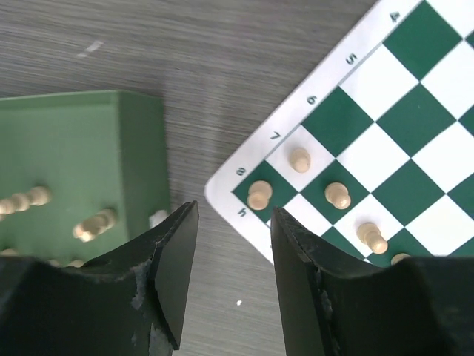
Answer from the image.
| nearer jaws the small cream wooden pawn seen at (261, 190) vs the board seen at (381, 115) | the small cream wooden pawn |
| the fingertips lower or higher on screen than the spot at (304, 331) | higher |
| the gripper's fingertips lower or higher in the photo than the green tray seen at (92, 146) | lower |
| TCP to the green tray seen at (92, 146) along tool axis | 8.9cm |
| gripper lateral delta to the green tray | 11.7cm left |
